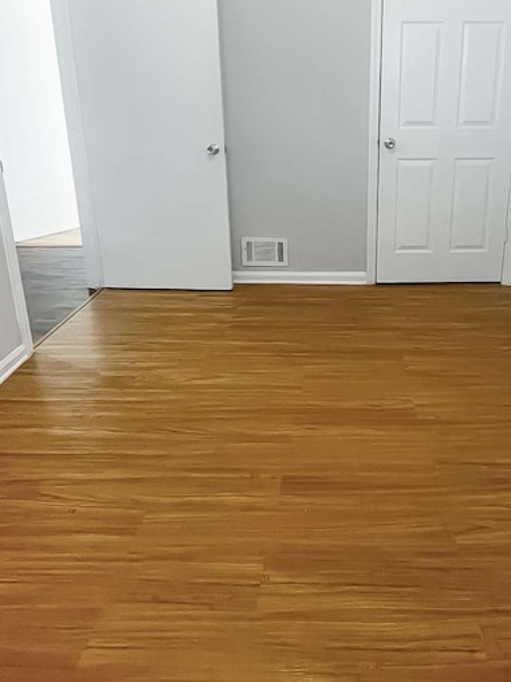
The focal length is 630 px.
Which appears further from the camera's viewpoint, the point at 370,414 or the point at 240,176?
the point at 240,176

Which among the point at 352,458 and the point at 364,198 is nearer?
the point at 352,458

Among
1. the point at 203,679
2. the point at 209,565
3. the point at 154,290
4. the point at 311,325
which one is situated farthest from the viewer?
the point at 154,290

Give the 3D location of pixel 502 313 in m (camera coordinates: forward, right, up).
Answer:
(3.74, 1.49, 0.17)

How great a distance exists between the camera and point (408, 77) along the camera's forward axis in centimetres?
385

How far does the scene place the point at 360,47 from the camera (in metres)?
3.84

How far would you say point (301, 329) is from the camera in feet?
11.8

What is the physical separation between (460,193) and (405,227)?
1.34 feet

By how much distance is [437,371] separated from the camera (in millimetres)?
3031

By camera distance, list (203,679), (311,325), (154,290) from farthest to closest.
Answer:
(154,290) → (311,325) → (203,679)

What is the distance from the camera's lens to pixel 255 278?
4.41 metres

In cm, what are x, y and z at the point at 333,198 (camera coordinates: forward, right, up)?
(416, 52, 95)

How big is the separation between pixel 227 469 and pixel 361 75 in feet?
9.03

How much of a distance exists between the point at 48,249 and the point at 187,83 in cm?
250

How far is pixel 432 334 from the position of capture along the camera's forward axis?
3.46 m

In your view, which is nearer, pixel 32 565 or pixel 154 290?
pixel 32 565

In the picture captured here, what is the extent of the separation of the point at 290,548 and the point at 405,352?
63.5 inches

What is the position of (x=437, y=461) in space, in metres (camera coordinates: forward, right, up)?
(2.31, 0.68, -0.45)

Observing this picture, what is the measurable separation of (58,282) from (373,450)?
310 centimetres

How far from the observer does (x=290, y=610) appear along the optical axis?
1681 mm

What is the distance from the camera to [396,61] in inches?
150

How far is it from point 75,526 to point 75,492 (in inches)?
7.9

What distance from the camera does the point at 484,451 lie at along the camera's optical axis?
92.8 inches
